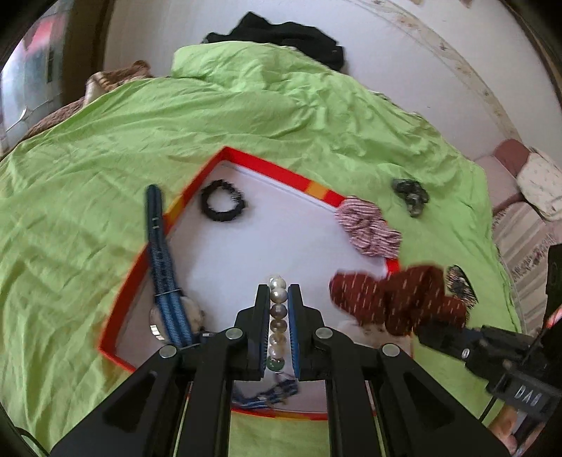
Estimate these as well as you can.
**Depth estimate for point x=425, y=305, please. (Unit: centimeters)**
The depth is 9.5 centimeters.

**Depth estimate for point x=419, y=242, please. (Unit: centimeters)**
The depth is 35.8 centimeters.

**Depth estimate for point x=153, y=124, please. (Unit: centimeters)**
The depth is 27.6 centimeters.

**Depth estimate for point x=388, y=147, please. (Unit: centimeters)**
The depth is 44.1 centimeters.

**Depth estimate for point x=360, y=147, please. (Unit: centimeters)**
The depth is 45.0 centimeters.

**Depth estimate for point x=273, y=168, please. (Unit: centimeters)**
The depth is 27.6 centimeters.

